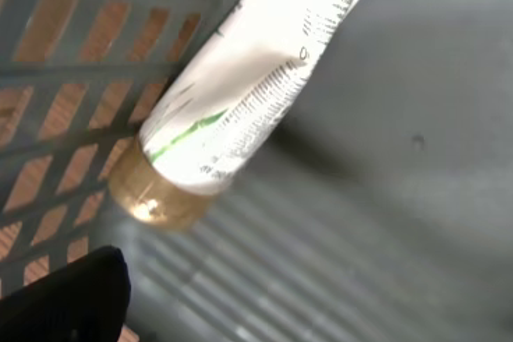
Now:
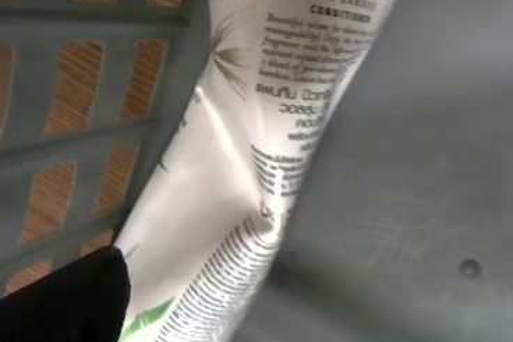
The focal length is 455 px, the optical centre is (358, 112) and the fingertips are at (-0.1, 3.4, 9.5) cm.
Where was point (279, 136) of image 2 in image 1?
[327, 3]
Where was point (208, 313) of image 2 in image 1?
[250, 122]
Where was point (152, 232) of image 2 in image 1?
[211, 70]
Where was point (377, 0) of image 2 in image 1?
out of view
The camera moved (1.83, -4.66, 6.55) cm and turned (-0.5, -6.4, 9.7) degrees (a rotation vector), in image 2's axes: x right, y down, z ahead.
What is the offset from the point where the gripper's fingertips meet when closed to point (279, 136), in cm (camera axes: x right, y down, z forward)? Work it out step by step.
Match in image 1: (327, 3)
Lens distortion: small
With the camera's turn undone = (327, 3) rotated by (0.5, 6.4, -9.7) degrees = (359, 2)
Disparity in y = 2 - 136 = -134 px
Pixels from centre = 2 - 112 = -110 px
Depth = (focal length * move down - pixels from centre * move ahead) / disparity = (455 * (-4.66) - (-110) * 6.55) / (-134) = (-2120.3 - (-720.5)) / (-134) = -1399.8 / (-134) = 10.4 cm
Right of the camera = (x - centre x) * depth / focal length = (279 - 358) * 10.4 / 455 = -1.8 cm
Down from the camera = (y - centre y) * depth / focal length = (136 - 112) * 10.4 / 455 = 0.5 cm
Offset = (right, down, depth) - fingertips = (-1.8, 0.5, 10.4) - (-0.1, 3.4, 9.5) = (-1.7, -2.9, 0.9) cm
Would the fingertips close on that exact spot? no
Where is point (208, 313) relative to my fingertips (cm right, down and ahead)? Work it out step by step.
Match in image 1: (250, 122)
Lens distortion: small
With the camera's turn undone = (250, 122) rotated by (0.5, 6.4, -9.7) degrees = (305, 131)
Disparity in y = 131 - 313 = -182 px
Pixels from centre = 131 - 112 = 19 px
Depth = (focal length * move down - pixels from centre * move ahead) / disparity = (455 * (-4.66) - 19 * 6.55) / (-182) = (-2120.3 - 124.45) / (-182) = -2244.75 / (-182) = 12.3 cm
Right of the camera = (x - centre x) * depth / focal length = (208 - 358) * 12.3 / 455 = -4.1 cm
Down from the camera = (y - centre y) * depth / focal length = (313 - 112) * 12.3 / 455 = 5.4 cm
Offset = (right, down, depth) - fingertips = (-4.1, 5.4, 12.3) - (-0.1, 3.4, 9.5) = (-4.0, 2.0, 2.8) cm
Would the fingertips close on that exact spot? no
